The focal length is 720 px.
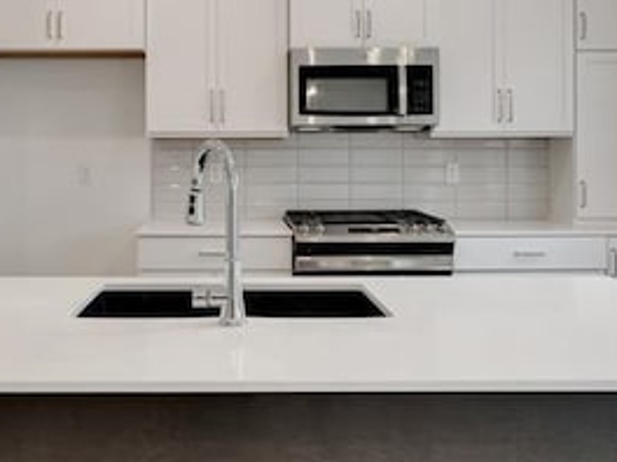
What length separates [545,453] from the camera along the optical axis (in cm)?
153

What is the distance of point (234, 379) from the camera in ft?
4.16

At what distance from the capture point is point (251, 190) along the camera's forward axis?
404 cm

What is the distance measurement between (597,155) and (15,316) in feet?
10.4

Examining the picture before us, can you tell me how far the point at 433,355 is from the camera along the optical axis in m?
1.43

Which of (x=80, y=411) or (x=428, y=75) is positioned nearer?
(x=80, y=411)

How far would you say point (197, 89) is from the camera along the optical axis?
12.0ft

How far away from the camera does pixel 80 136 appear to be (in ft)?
13.0

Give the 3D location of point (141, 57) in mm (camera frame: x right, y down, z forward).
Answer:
(-947, -984, 3919)

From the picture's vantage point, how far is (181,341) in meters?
1.50

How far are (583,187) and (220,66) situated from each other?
77.6 inches

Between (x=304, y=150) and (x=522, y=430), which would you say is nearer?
(x=522, y=430)

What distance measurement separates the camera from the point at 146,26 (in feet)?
11.8

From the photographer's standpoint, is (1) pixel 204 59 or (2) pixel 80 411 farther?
(1) pixel 204 59

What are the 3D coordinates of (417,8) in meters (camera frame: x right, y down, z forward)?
(0.55, -1.16, 3.70)

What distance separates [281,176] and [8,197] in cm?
155

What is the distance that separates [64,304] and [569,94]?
9.76 feet

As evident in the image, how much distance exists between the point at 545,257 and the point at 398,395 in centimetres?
243

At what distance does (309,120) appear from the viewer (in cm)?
361

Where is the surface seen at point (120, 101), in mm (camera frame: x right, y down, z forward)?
(-1078, -742, 3973)

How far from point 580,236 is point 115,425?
286 centimetres
